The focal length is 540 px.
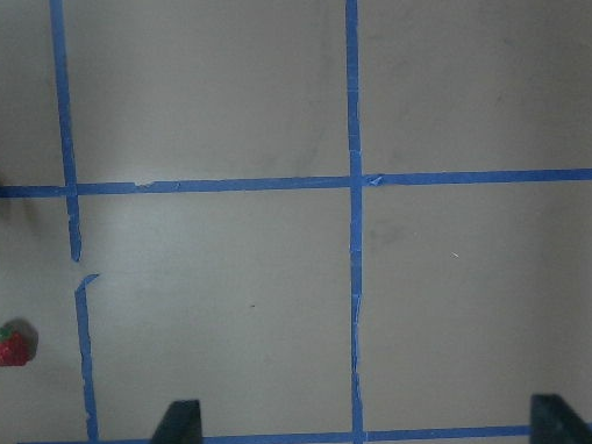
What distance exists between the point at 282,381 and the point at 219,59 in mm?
288

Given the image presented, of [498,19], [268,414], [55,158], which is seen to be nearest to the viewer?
[498,19]

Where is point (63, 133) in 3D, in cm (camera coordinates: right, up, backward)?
(-19.5, 7.5, -46.3)

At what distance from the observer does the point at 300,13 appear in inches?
17.37

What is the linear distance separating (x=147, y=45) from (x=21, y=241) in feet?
0.66

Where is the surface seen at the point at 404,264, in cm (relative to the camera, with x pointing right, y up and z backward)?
(9.6, -3.8, -47.4)

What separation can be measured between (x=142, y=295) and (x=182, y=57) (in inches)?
8.20

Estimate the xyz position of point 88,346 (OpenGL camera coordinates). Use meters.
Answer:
(-0.185, -0.112, -0.493)

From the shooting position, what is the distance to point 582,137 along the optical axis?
451mm

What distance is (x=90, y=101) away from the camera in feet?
1.50

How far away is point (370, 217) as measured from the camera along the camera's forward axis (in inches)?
18.42

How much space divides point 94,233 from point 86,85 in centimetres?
12.5

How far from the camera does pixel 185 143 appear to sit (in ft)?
1.51

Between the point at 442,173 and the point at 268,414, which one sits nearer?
the point at 442,173

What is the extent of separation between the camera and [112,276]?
48.2 cm

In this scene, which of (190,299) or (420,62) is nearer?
(420,62)

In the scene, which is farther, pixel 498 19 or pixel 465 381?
pixel 465 381

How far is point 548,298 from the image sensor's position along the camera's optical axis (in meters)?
0.47

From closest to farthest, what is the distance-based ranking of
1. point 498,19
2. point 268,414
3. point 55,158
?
point 498,19 < point 55,158 < point 268,414

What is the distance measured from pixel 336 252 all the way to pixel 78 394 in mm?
268

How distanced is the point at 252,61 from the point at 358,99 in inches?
3.68

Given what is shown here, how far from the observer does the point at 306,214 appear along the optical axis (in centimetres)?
46.9

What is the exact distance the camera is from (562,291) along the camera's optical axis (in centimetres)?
47.4
